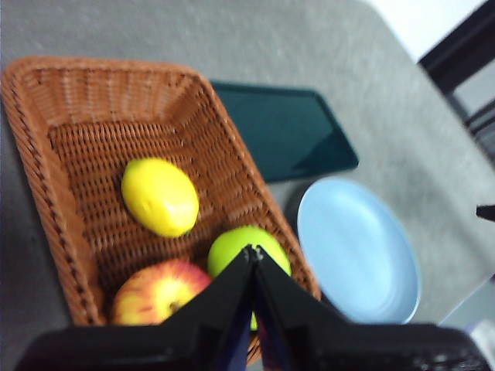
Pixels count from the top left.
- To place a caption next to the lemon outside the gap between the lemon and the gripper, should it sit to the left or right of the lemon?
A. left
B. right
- A
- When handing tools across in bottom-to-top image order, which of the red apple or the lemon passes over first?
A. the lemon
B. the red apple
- B
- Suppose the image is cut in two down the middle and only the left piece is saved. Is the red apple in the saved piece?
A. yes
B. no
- A
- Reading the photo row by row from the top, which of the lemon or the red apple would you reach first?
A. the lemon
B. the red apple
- A
